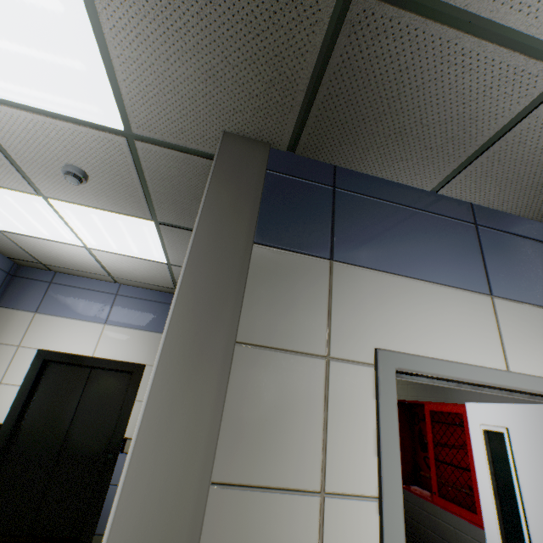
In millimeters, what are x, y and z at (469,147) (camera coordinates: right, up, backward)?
(1091, 684, -1495)

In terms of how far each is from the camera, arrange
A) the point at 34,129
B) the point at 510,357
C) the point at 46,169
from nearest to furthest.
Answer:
the point at 510,357
the point at 34,129
the point at 46,169

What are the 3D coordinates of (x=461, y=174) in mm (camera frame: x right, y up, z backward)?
(1164, 596, -1666)

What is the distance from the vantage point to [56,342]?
403 centimetres

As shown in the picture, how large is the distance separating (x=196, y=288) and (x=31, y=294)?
453 centimetres

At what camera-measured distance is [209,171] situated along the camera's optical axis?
192cm

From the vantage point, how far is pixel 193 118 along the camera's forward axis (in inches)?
61.0

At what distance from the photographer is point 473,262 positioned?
65.4 inches

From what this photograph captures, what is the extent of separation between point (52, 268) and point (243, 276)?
4.46 meters

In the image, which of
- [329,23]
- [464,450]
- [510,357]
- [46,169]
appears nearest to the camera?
[329,23]

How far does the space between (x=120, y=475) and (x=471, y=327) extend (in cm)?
447

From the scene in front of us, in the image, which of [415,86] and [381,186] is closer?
[415,86]

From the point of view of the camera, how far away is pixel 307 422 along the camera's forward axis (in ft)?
3.67

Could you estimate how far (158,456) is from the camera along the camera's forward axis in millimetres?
946

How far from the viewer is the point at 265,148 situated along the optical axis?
162 centimetres

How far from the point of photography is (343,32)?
3.63ft

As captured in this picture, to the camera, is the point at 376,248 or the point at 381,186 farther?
the point at 381,186

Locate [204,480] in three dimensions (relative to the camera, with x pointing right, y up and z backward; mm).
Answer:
(-235, -730, -948)

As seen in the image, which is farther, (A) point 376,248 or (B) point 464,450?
(B) point 464,450

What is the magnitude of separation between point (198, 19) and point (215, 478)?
1.80 meters

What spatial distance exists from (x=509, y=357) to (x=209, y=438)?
1572mm

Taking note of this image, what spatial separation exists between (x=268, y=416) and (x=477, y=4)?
5.67 feet

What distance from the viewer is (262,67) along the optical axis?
1263 millimetres
